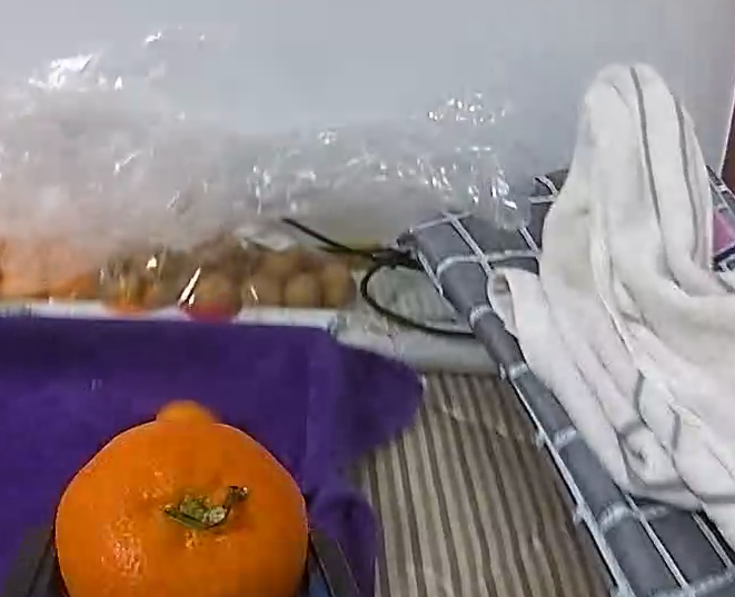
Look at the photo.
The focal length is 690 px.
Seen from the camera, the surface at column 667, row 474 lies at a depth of 26.8cm.
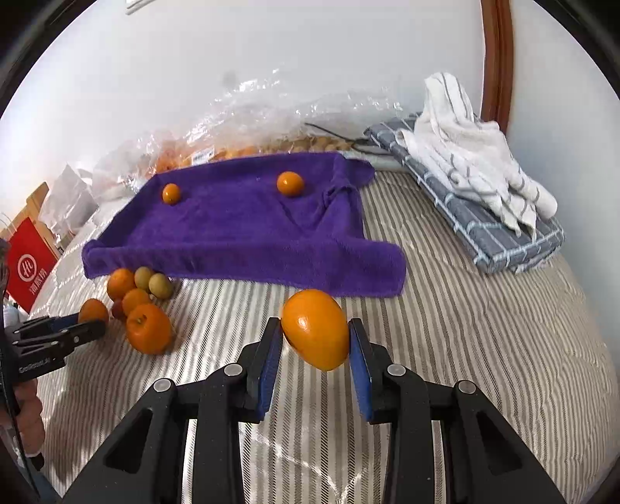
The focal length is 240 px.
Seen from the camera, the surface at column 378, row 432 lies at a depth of 11.7cm.
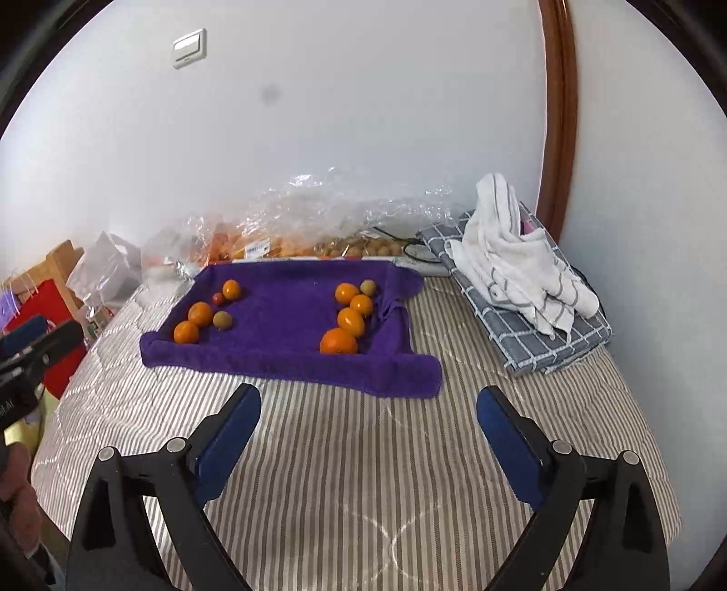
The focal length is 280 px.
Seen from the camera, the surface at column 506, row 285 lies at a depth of 32.9cm.
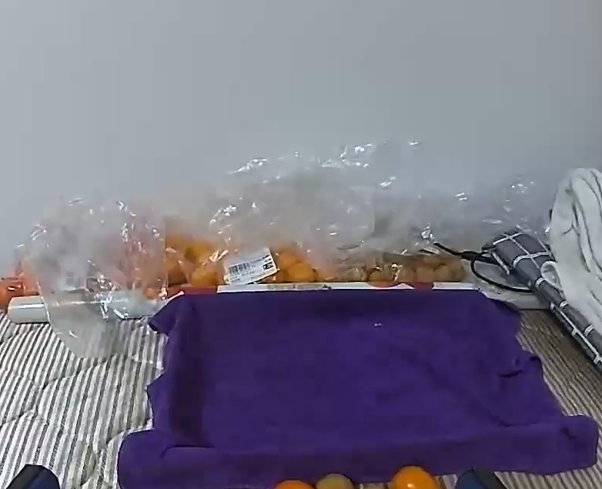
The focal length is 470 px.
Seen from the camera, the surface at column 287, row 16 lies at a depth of 52.5cm.
